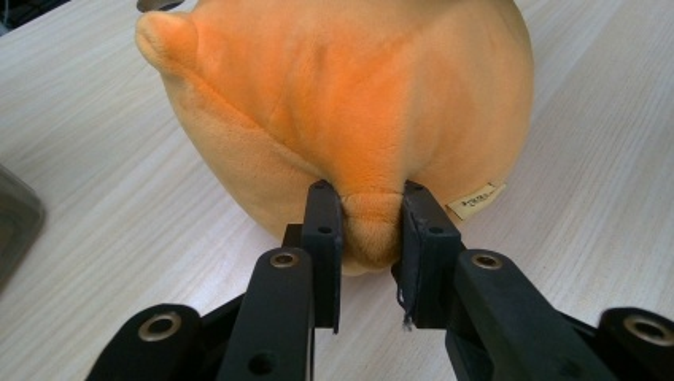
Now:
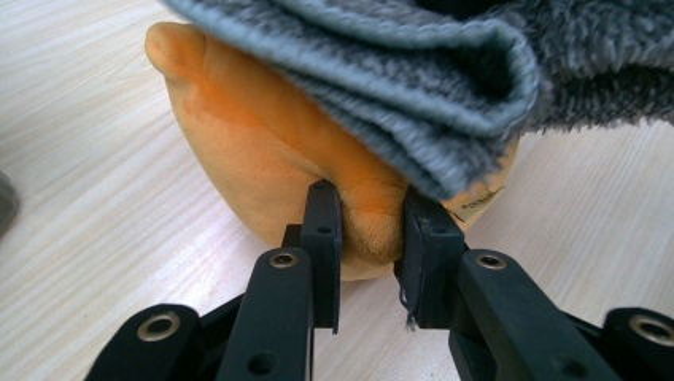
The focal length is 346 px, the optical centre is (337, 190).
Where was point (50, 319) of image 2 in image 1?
[79, 316]
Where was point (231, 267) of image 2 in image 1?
[244, 254]
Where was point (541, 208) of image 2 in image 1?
[557, 167]
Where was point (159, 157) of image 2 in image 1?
[170, 158]
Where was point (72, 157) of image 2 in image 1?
[90, 167]
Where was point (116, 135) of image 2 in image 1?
[129, 142]
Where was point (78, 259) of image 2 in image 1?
[101, 259]
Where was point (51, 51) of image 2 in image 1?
[66, 73]
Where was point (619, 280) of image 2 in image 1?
[649, 232]
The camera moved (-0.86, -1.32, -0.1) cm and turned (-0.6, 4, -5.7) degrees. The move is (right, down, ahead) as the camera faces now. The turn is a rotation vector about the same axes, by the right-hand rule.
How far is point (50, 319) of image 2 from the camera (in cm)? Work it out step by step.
In image 1: (79, 316)
Lens distortion: small
Corrected for the turn = (79, 316) rotated by (0.6, -4, 5.7) degrees = (28, 290)
Shift in y = 290 - 319 = -29 px
Pixels from centre = 290 - 190 = 100 px
Depth = (focal length · move down - pixels from centre · move ahead) / shift = (346 · (-1.32) - 100 · (-0.1)) / (-29) = (-456.72 - (-10)) / (-29) = -446.72 / (-29) = 15.4 cm
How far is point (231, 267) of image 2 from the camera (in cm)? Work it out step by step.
In image 1: (244, 254)
Lens distortion: small
Corrected for the turn = (244, 254) rotated by (0.6, -4, 5.7) degrees = (212, 241)
Shift in y = 241 - 267 = -26 px
Pixels from centre = 241 - 190 = 51 px
Depth = (focal length · move down - pixels from centre · move ahead) / shift = (346 · (-1.32) - 51 · (-0.1)) / (-26) = (-456.72 - (-5.1)) / (-26) = -451.62 / (-26) = 17.4 cm
